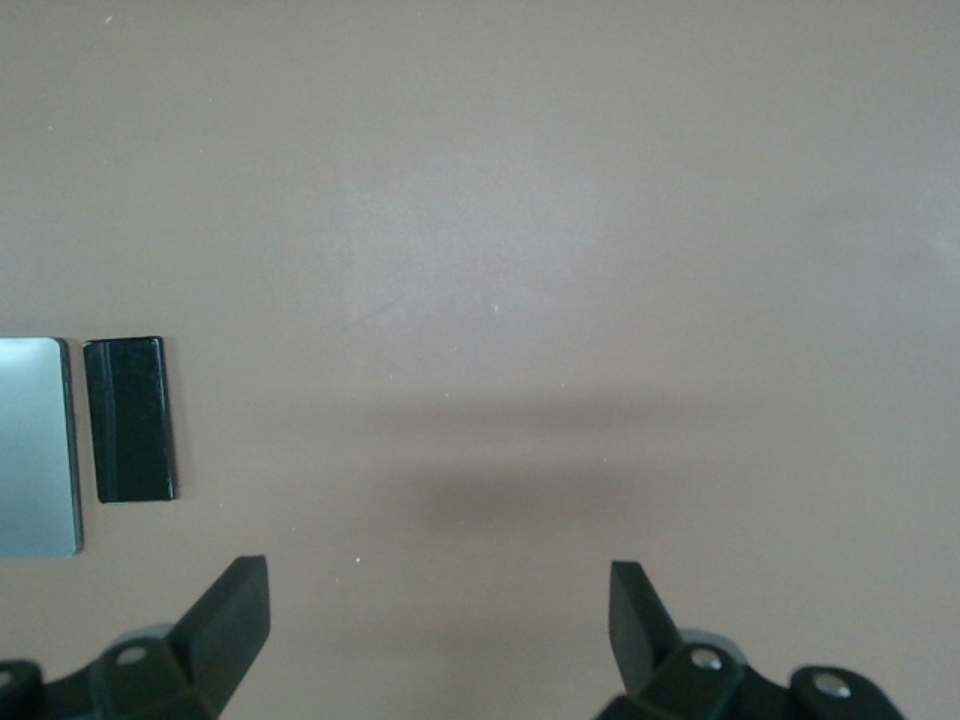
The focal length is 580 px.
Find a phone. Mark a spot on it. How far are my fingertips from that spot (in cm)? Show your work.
Where the fingertips would meet: at (445, 573), depth ≈ 16.4 cm
Phone: at (129, 417), depth ≈ 55.1 cm
Forward = object depth − fingertip depth = 55.1 − 16.4 = 38.7 cm
Right of the fingertips ≈ -32.8 cm
Down from the fingertips ≈ -0.7 cm
Distance = √(forward² + right² + down²) = √(38.7² + (-32.8)² + (-0.7)²) = 50.7 cm
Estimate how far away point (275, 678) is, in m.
0.578
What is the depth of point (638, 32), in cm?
52.1
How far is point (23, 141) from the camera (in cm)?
53.2
